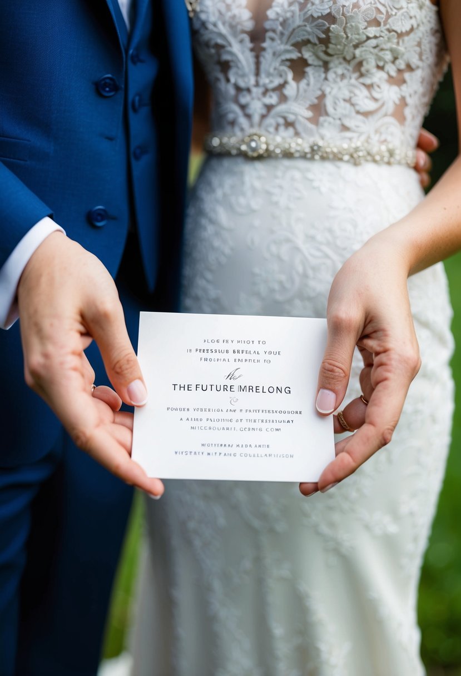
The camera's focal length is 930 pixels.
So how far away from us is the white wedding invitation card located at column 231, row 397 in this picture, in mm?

684 millimetres or so.

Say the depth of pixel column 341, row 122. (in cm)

Estimated at 88.0 centimetres.

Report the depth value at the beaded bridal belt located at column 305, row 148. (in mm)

I'd say 880 millimetres.

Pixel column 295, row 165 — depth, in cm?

That's 88.7 centimetres.

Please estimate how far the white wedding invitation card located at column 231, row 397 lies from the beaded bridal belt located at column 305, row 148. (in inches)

I'd say 12.0 inches.

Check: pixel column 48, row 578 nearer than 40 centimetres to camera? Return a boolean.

False

